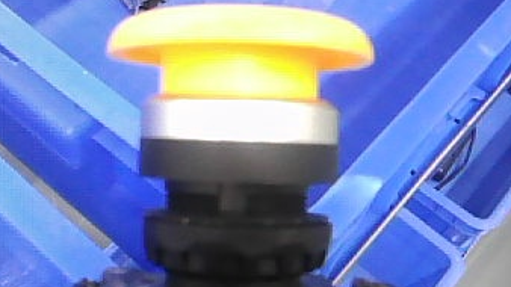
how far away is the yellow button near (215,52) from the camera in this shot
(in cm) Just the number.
10.3
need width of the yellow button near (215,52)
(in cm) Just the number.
1.2
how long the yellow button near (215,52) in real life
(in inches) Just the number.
1.5
